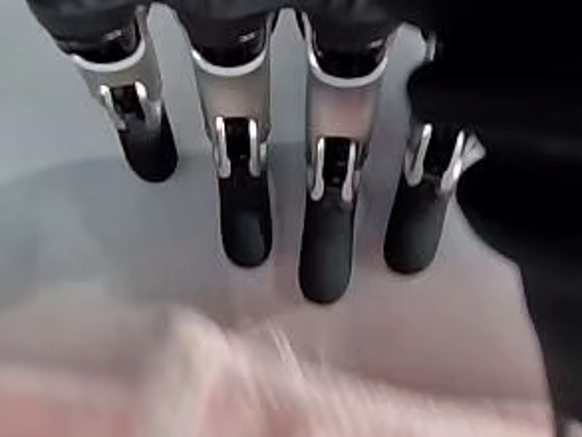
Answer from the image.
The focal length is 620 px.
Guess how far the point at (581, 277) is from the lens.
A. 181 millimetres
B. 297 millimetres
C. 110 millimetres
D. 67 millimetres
D.
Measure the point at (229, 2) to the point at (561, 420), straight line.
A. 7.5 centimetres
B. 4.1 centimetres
A.
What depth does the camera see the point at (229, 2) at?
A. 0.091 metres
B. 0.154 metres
A.
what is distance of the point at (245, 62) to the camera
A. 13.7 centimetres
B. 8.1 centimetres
A.
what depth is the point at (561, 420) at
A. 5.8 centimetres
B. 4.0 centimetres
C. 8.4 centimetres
C.
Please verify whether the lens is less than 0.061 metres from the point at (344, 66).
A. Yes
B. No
B.
